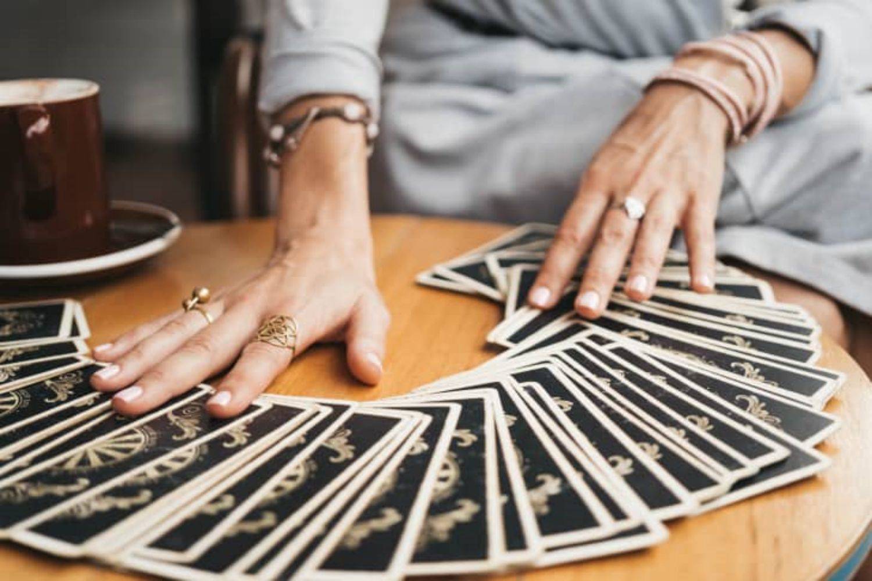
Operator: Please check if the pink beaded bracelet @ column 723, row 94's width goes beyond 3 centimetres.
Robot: Yes
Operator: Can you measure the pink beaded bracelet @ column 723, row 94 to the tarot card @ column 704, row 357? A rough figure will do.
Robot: Estimated: 18 centimetres.
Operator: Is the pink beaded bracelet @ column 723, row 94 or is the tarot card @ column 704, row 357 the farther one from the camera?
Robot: That would be the pink beaded bracelet.
